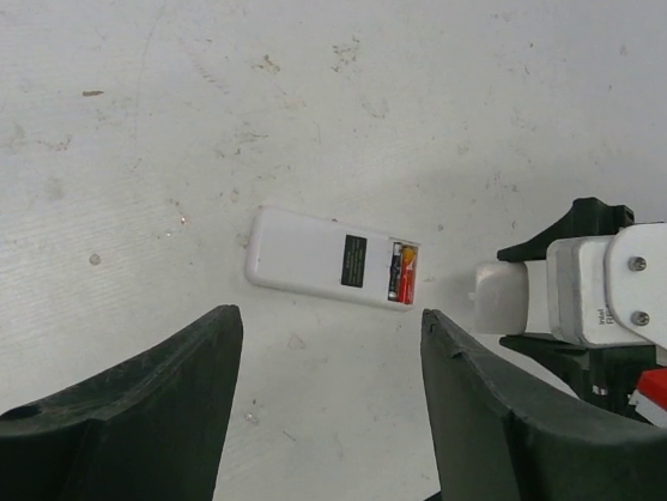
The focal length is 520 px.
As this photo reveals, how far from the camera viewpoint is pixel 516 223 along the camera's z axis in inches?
18.06

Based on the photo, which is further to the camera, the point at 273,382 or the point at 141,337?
the point at 273,382

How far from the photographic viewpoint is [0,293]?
0.308m

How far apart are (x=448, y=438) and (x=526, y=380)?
25 millimetres

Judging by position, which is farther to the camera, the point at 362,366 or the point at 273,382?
the point at 362,366

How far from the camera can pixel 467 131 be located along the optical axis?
0.454 meters

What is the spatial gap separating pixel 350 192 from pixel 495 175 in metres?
0.143

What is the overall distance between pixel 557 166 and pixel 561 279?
1.086ft

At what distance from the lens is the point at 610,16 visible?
0.549 metres

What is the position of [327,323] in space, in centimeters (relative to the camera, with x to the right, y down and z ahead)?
(-0.4, 5.3, 38.0)

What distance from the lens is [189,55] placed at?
14.67 inches

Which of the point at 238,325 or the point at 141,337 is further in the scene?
the point at 141,337

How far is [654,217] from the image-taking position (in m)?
0.528

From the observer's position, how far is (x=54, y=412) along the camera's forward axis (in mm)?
74

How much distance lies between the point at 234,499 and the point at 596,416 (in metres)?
0.315

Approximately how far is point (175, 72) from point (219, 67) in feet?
0.105

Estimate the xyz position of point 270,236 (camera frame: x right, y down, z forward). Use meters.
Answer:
(-0.043, -0.009, 0.361)

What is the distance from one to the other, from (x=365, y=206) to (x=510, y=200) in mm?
145

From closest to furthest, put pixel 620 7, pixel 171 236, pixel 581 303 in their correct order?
1. pixel 581 303
2. pixel 171 236
3. pixel 620 7

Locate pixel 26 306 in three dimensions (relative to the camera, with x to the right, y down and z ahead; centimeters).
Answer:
(-18.3, 3.3, 31.2)

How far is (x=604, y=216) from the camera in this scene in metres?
0.252

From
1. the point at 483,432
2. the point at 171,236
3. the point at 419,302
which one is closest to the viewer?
the point at 483,432

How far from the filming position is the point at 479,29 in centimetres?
47.7
